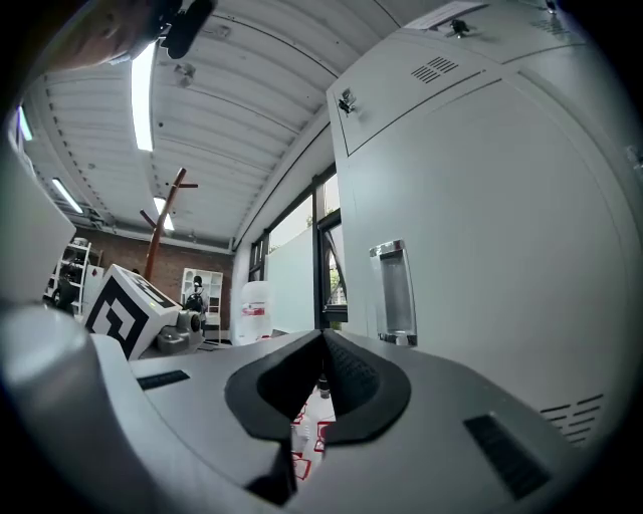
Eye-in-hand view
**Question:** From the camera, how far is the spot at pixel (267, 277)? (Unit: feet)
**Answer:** 8.2 feet

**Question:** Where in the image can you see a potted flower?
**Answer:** There isn't a potted flower in this view.

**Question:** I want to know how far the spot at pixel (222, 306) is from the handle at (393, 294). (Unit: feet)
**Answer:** 14.3 feet

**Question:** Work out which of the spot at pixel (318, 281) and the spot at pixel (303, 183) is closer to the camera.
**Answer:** the spot at pixel (318, 281)

